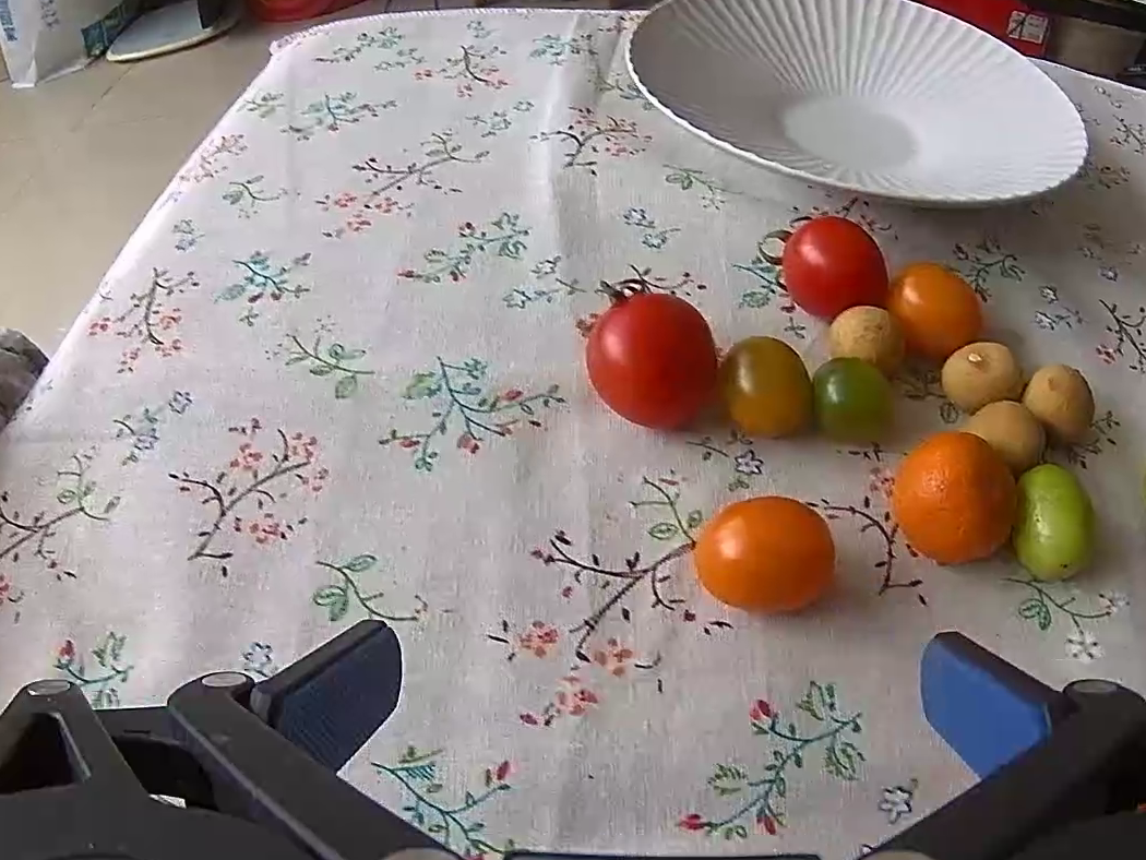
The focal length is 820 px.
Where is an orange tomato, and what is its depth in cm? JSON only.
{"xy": [765, 554], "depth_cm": 19.5}
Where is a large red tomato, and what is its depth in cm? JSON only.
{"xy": [651, 358], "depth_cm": 22.6}
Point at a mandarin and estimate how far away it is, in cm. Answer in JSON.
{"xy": [954, 498], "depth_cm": 20.3}
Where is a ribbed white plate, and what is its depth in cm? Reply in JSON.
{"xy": [970, 138], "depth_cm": 33.4}
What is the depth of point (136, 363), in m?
0.25
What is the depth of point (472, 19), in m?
0.42
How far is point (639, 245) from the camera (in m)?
0.30
